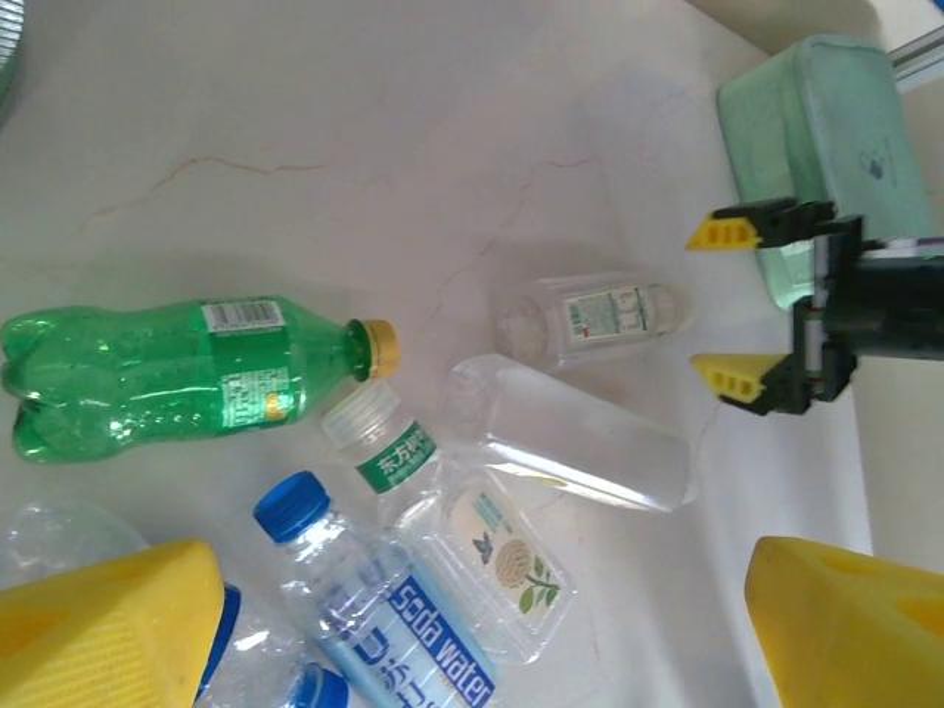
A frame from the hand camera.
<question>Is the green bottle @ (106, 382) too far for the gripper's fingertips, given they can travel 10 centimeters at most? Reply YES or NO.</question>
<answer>YES</answer>
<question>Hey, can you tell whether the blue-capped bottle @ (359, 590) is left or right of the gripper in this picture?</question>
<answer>left</answer>
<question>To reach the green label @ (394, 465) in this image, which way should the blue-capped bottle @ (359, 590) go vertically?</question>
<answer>up</answer>
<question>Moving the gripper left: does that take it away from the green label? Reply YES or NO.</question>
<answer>NO</answer>
